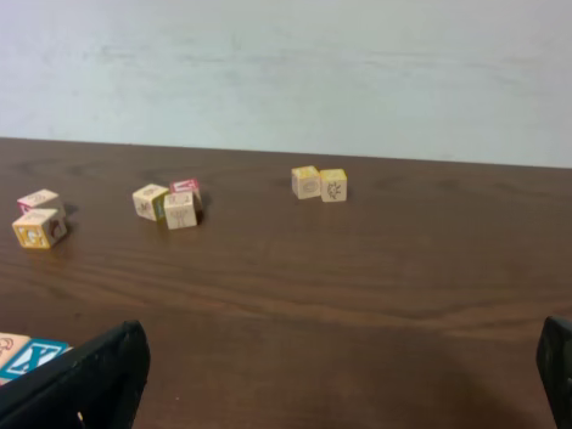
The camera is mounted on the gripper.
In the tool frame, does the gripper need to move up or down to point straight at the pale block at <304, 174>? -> down
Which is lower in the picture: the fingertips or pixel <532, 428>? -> Pixel <532, 428>.
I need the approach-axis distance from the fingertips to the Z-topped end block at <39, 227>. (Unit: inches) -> 10.7
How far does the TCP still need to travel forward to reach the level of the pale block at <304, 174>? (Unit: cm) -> 38.7
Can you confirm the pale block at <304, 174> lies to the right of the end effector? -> No.
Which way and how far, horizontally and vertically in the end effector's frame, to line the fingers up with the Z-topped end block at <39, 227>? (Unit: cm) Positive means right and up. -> [-29.5, -10.7]
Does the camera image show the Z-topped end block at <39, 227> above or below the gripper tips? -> Above.
